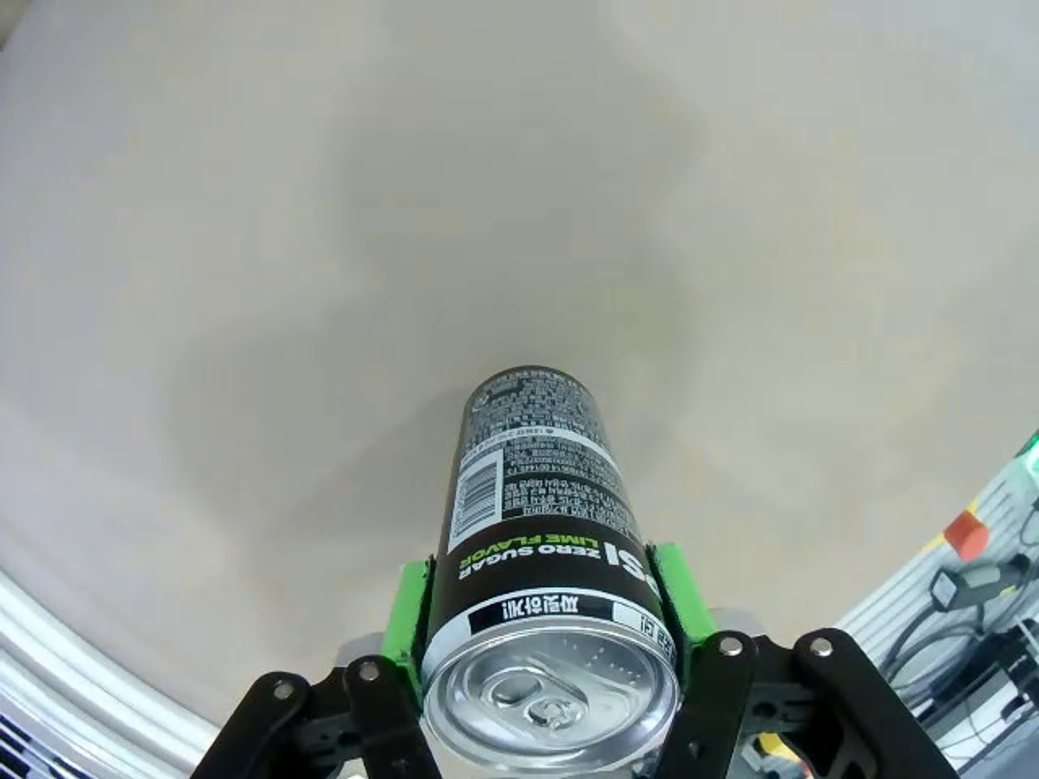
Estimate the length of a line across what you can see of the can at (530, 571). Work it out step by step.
Real size ~ 4.9 cm
Endpoints: (433, 579), (647, 562)
Size in pixels = sqrt((647 - 433)**2 + (579 - 562)**2) = 215 px
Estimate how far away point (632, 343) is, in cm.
25.2
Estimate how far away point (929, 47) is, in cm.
19.4
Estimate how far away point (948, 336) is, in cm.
26.6
